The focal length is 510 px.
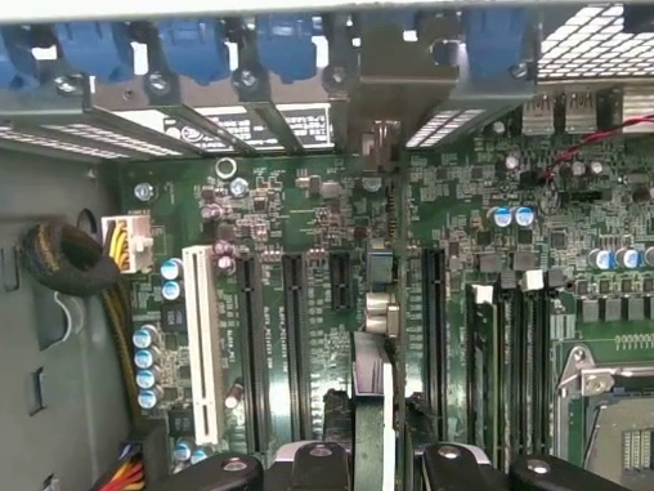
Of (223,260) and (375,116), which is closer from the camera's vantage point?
(375,116)

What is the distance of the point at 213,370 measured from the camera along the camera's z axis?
22.0 centimetres

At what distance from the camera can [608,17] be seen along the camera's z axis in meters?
0.121

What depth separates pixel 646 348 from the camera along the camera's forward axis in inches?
8.86

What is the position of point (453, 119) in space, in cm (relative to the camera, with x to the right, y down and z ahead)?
(3.7, -3.6, 14.5)

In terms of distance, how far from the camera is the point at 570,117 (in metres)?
0.204

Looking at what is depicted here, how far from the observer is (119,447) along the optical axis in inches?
8.32

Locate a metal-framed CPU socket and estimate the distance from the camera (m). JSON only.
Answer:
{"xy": [636, 423], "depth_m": 0.226}

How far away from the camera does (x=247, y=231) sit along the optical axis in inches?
8.92

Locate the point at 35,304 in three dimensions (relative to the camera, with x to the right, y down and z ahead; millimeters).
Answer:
(-99, 20, 175)

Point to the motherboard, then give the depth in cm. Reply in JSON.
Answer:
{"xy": [301, 210], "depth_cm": 22.6}

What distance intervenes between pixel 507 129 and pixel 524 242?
51 millimetres

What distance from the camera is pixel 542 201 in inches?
8.74

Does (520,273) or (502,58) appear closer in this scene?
(502,58)

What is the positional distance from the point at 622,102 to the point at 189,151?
0.558ft

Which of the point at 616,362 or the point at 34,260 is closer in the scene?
the point at 34,260

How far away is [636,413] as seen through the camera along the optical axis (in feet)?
0.740

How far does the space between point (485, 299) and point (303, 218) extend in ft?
0.281

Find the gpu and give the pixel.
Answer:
(375, 389)

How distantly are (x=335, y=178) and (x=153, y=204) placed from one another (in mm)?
81
